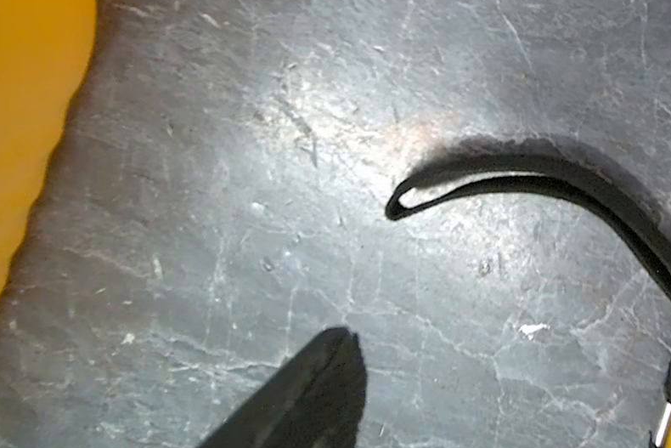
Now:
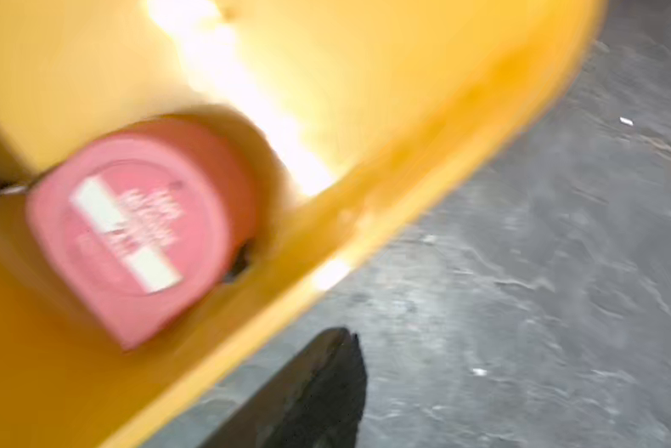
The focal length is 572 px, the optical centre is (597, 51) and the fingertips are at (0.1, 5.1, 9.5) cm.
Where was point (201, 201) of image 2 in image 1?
out of view
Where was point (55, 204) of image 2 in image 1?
out of view
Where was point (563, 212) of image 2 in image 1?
[267, 261]
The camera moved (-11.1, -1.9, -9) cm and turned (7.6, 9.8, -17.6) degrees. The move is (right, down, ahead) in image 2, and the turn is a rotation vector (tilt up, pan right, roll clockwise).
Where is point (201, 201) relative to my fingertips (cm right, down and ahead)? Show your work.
Match in image 1: out of view, so can't triangulate
Depth: about 18.5 cm
Right of the camera: about -12.8 cm
Down from the camera: about 4.5 cm
From the fingertips = (right, down, depth) - fingertips = (-12.8, 4.5, 18.5) - (0.1, 5.1, 9.5) = (-12.9, -0.6, 9.0) cm
Is that point where the fingertips would close? no
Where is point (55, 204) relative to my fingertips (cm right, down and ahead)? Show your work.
Match in image 1: out of view, so can't triangulate
Depth: about 18.2 cm
Right of the camera: about -17.3 cm
Down from the camera: about 4.6 cm
From the fingertips = (right, down, depth) - fingertips = (-17.3, 4.6, 18.2) - (0.1, 5.1, 9.5) = (-17.4, -0.5, 8.7) cm
Is that point where the fingertips would close? no
